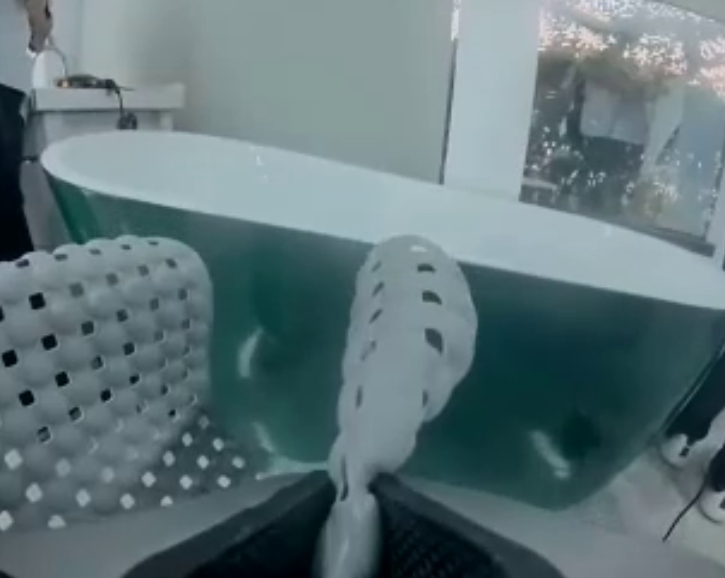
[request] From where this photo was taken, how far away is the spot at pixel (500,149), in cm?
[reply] approx. 89.6 cm
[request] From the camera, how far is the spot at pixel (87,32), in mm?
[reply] approx. 1108 mm
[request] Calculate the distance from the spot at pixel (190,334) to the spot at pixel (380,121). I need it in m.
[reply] approx. 0.955 m
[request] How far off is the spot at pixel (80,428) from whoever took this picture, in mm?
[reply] approx. 213 mm
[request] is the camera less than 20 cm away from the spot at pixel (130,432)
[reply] no
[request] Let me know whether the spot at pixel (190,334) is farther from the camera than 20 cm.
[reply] yes
